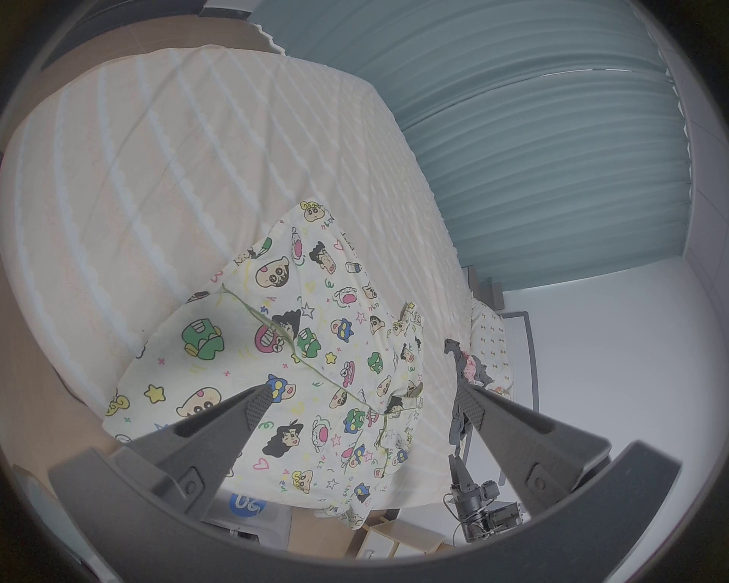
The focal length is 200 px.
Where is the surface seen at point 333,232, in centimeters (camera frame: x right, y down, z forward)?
(-5.6, -11.3, 36.4)

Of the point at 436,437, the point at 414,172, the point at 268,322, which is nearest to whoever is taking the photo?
the point at 268,322

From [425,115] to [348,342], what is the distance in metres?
1.424

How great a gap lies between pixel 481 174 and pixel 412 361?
134.5 cm

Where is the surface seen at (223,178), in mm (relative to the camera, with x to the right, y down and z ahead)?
(-200, -162, 220)

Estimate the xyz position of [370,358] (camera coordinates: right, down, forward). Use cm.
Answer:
(1.5, 13.9, 39.9)

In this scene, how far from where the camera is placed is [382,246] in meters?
0.519

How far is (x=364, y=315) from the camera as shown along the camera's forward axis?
0.408m

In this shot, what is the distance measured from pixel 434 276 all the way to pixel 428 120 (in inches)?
41.76

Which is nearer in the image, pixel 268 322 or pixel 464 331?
pixel 268 322

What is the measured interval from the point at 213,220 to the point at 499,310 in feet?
6.539

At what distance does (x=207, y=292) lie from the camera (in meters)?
0.189

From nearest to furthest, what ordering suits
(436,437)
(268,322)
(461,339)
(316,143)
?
(268,322)
(316,143)
(436,437)
(461,339)

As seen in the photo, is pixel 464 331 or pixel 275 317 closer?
pixel 275 317

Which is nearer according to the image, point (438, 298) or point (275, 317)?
point (275, 317)

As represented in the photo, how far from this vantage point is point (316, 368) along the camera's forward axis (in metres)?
0.290

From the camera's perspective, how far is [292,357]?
261 mm

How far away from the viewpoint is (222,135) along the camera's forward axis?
0.706ft

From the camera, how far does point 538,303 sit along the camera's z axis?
142.4cm

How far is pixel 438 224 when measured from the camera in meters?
1.063

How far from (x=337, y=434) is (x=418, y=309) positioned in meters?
0.450

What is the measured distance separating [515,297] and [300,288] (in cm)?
204.2

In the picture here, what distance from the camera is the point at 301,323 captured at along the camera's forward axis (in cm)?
28.4
